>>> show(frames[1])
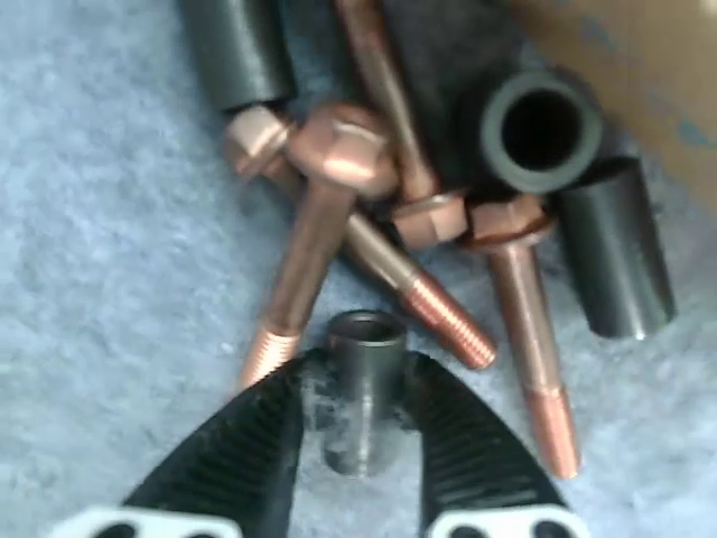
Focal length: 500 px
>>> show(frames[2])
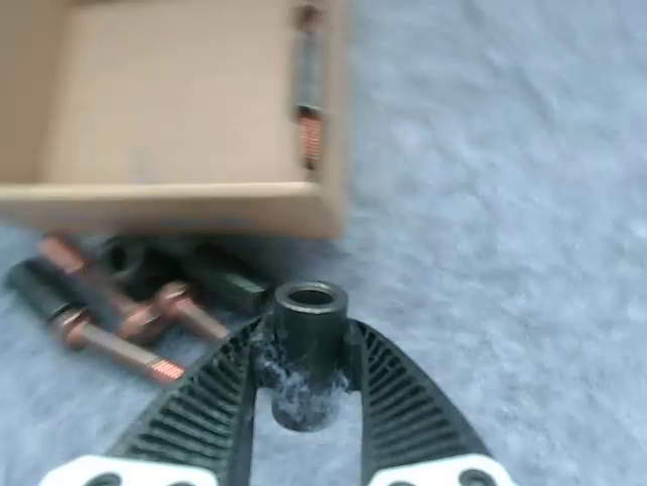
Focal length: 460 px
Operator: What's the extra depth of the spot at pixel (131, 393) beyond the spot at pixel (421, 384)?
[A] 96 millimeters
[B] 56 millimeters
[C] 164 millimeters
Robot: [A] 96 millimeters
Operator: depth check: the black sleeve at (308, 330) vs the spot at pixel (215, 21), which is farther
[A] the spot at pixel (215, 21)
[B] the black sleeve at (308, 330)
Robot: [A] the spot at pixel (215, 21)
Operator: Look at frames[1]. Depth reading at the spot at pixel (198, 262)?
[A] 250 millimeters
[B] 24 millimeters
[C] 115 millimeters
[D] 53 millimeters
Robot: [C] 115 millimeters
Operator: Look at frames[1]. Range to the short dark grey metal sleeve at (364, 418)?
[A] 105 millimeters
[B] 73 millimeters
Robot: [A] 105 millimeters
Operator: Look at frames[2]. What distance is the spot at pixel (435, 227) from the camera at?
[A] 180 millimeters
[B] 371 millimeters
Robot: [A] 180 millimeters
